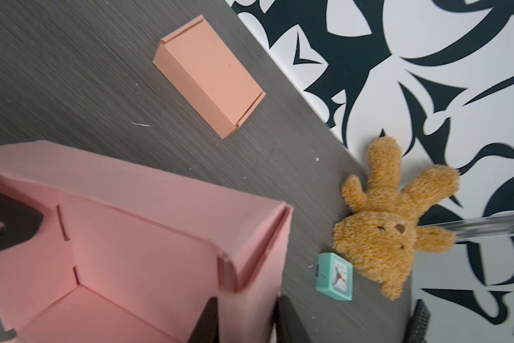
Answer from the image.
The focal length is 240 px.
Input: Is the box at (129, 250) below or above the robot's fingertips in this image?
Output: above
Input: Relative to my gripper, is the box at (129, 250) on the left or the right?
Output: left
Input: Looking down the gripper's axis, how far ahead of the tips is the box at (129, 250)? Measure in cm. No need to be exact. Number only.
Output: 4
